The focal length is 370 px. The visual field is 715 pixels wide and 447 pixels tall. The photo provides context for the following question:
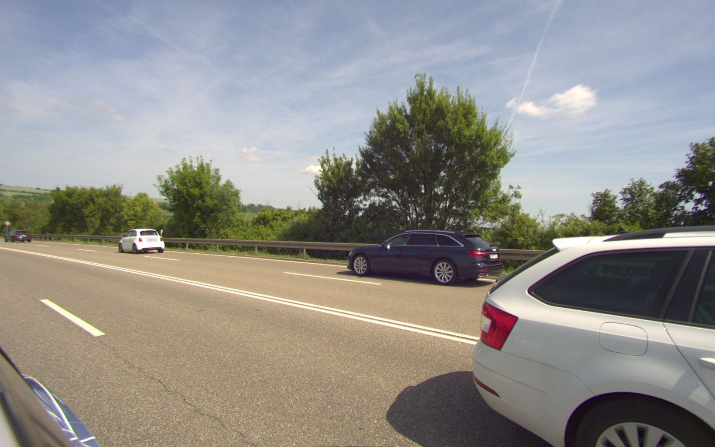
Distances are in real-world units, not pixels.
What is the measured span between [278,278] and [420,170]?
8.05 m

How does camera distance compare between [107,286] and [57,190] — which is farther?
[57,190]

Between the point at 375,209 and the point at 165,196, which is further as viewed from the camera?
the point at 165,196

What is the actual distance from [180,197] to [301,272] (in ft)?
68.0

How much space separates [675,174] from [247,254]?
65.0 ft

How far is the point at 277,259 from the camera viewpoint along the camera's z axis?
720 inches

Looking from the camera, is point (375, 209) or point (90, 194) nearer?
point (375, 209)

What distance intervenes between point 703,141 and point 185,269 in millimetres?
18594

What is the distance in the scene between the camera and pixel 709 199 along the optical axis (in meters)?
11.4

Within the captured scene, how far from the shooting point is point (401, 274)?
1084 cm

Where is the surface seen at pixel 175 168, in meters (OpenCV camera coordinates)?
(-14.01, -4.14, 29.46)

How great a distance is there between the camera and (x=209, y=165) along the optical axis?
3232 centimetres

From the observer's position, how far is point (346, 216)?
21.4m

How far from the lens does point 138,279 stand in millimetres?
11292

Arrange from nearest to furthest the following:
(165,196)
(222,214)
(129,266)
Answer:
(129,266) < (222,214) < (165,196)

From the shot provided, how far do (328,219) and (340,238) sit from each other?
1940 millimetres

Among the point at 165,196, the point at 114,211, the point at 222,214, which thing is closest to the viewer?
the point at 222,214

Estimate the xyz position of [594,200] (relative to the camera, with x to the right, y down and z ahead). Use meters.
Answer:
(8.89, -0.76, 13.60)

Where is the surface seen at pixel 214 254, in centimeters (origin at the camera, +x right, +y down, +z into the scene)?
(-835, 190, 2261)

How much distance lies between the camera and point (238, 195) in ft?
103

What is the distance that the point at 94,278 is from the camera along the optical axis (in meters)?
11.4

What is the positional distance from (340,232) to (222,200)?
12245mm

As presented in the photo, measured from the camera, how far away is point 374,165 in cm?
1873
